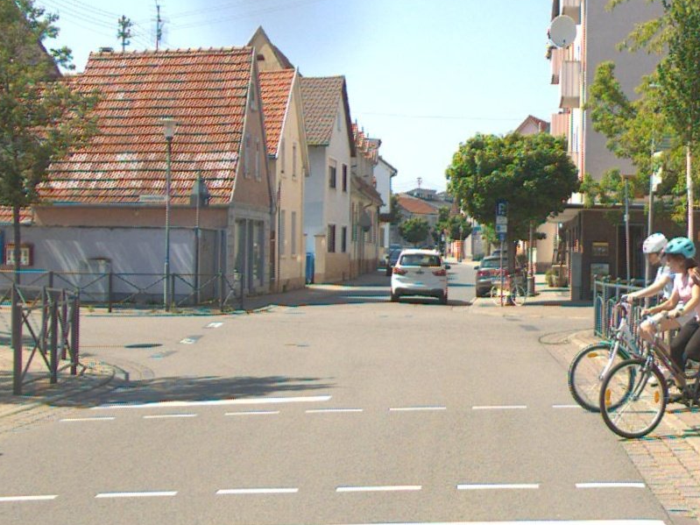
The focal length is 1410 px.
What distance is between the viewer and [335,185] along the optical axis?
66.4 meters

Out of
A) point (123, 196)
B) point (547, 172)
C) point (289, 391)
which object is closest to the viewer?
point (289, 391)

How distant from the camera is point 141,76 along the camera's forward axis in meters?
47.0

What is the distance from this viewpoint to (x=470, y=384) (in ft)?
50.8

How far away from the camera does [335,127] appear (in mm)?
65272

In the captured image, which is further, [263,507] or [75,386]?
[75,386]

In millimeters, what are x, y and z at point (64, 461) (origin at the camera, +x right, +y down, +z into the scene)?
(-2058, 1379, 10653)

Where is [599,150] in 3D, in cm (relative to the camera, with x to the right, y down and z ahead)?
(793, -343, 4457)

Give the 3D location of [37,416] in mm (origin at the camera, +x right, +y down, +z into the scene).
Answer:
(-2930, 1386, 13878)

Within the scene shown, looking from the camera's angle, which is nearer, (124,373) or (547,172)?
(124,373)

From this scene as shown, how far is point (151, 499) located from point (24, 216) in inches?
1496

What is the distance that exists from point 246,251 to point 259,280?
2880mm

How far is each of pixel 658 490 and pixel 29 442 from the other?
541cm

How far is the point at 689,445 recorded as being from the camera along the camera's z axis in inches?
402

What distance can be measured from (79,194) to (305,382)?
2900 centimetres

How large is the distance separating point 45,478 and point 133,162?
35598 millimetres

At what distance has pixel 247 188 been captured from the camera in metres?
45.3

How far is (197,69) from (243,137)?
3525 mm

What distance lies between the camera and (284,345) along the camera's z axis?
78.7 ft

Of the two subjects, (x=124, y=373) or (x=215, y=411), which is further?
(x=124, y=373)

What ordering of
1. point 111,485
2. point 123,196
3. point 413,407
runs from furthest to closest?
point 123,196 → point 413,407 → point 111,485

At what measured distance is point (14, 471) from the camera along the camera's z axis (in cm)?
1018

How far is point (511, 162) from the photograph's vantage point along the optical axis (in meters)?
42.2
